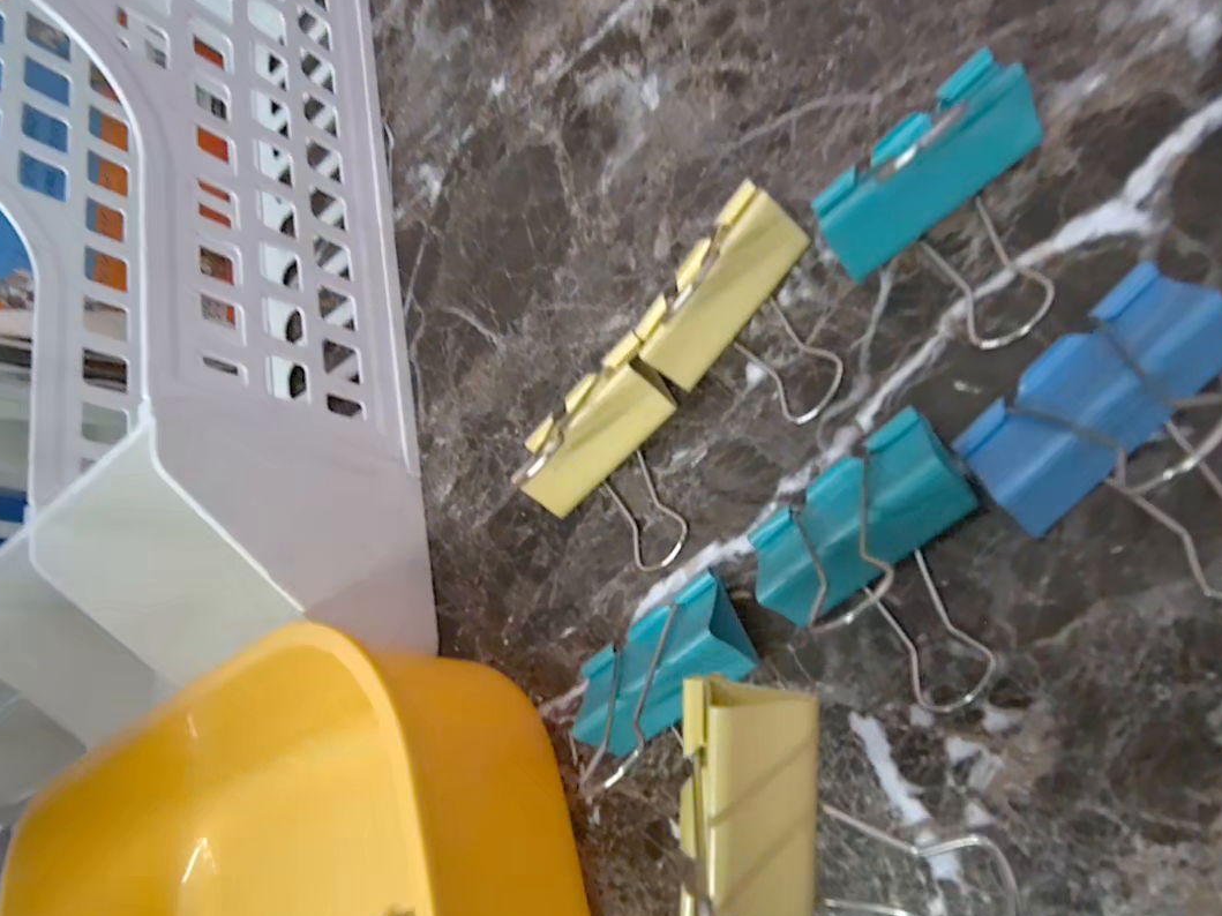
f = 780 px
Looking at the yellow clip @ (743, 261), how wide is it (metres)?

Roughly 0.023 metres

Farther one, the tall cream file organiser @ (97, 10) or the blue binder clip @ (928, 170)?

The tall cream file organiser

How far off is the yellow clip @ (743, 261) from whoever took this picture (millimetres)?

Roughly 204 millimetres

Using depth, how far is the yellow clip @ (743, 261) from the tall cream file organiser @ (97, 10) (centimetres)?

Roughly 21.6 centimetres

